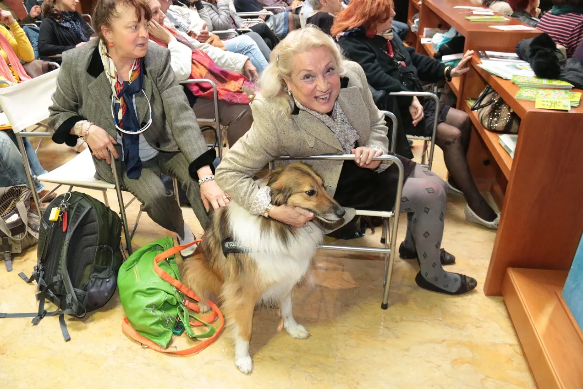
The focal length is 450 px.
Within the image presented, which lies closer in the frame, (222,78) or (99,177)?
(99,177)

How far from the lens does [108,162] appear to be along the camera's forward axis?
2.06 meters

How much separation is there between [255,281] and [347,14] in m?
1.76

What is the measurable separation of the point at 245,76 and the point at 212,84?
22.8 inches

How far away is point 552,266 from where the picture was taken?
2.03 m

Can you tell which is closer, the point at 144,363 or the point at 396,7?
the point at 144,363

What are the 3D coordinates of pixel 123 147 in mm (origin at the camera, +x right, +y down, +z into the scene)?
(-795, -225, 2115)

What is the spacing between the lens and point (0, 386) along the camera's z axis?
1.75 meters

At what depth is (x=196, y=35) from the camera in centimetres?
332

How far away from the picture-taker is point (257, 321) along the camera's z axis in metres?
2.08

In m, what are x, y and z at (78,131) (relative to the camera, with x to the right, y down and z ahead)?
(-0.98, -0.29, 2.04)

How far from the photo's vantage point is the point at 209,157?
209 centimetres

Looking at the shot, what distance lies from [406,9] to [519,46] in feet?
15.4

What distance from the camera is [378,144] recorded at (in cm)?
193

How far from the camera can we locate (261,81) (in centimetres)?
175

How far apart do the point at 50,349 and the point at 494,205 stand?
8.74 feet

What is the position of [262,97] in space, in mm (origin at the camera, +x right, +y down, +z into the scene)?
(-112, -382, 1749)

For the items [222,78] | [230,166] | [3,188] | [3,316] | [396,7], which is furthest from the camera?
[396,7]

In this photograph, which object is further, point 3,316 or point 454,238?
point 454,238

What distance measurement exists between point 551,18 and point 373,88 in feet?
3.59

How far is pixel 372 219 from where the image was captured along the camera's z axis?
8.85ft

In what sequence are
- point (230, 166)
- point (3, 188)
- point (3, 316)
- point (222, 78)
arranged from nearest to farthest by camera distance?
point (230, 166), point (3, 316), point (3, 188), point (222, 78)

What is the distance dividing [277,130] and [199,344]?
980 mm
